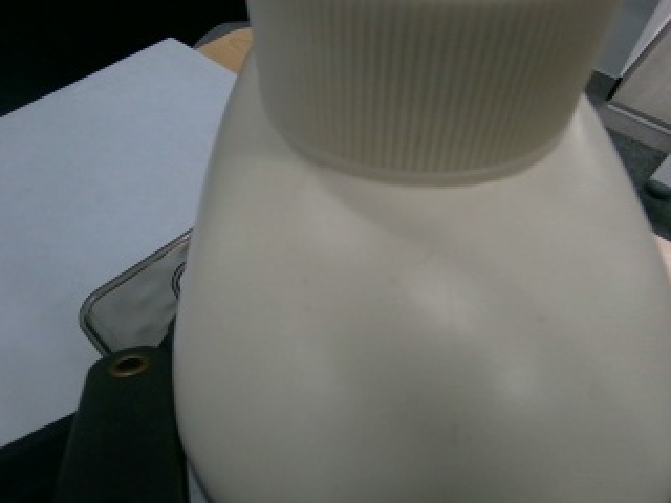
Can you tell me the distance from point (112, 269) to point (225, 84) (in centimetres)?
18.7

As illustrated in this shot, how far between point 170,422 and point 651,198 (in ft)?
4.498

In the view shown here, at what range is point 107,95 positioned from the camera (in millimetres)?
366

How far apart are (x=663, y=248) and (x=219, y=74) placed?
0.357 m

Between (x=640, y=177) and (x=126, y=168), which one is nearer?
(x=126, y=168)

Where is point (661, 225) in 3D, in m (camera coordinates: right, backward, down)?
(0.802, -1.095, -0.064)

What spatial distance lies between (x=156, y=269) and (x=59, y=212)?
0.156 m

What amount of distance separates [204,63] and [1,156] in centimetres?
16.9

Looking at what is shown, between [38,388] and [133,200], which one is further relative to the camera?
[133,200]

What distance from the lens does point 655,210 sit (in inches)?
44.15

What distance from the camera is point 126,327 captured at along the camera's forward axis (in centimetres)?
16.2

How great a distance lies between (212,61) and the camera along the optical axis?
0.396 metres

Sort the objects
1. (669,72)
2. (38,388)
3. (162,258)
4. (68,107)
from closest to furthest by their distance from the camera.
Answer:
(162,258) → (38,388) → (68,107) → (669,72)

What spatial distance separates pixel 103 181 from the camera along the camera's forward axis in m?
0.308

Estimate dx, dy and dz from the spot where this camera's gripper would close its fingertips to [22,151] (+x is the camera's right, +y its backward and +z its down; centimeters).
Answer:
(-23.4, -21.4, -7.7)

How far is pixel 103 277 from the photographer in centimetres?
26.3

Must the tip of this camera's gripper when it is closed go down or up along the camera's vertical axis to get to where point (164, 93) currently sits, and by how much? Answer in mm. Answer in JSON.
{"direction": "up", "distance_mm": 134}

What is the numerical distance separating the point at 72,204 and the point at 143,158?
56mm

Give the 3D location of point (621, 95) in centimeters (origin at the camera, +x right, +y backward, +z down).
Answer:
(88.7, -138.1, -48.4)

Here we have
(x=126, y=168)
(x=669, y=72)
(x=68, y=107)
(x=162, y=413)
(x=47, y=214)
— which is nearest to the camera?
(x=162, y=413)

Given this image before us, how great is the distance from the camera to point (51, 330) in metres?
0.243

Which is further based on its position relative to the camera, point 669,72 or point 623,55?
point 669,72

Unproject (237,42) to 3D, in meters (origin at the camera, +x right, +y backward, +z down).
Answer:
(-0.094, -0.441, -0.202)

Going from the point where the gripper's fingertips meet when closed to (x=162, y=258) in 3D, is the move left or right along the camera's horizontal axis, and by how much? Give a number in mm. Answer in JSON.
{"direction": "left", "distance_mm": 81}

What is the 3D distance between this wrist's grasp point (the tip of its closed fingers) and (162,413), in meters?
0.059

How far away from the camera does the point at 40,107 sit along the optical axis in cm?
35.6

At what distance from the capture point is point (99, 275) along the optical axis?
0.263 meters
